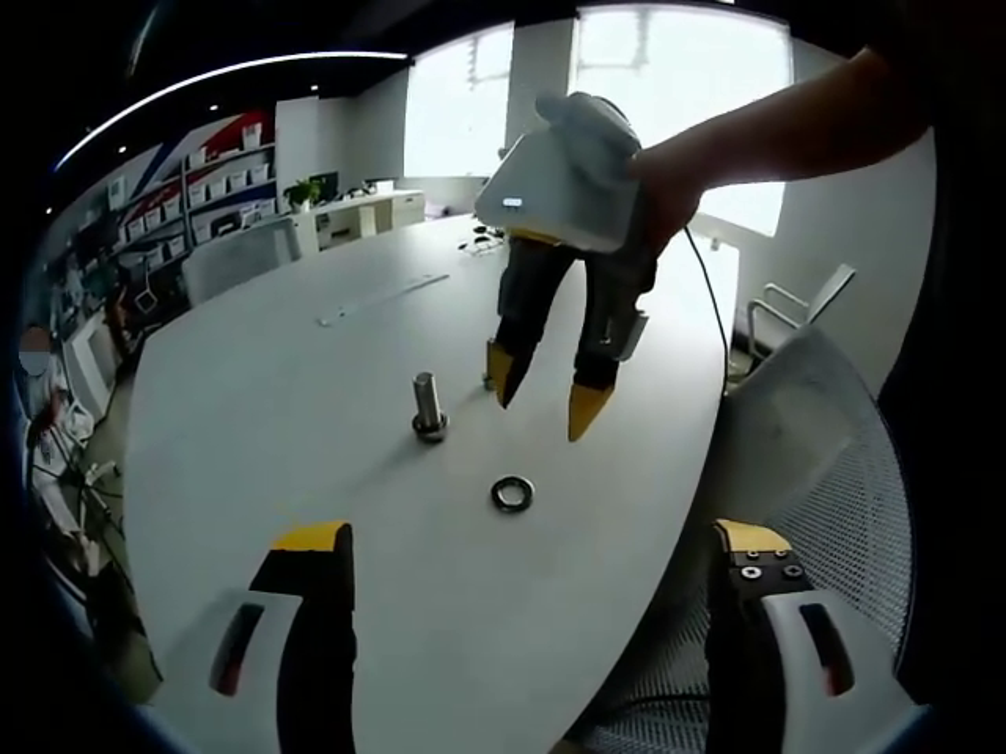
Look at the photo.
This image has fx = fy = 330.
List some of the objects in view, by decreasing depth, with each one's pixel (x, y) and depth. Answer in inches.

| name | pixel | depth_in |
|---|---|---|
| black computer monitor | [329, 183] | 132.5 |
| green potted plant | [304, 193] | 107.4 |
| metal bolt | [429, 423] | 11.9 |
| metal ring | [525, 486] | 10.7 |

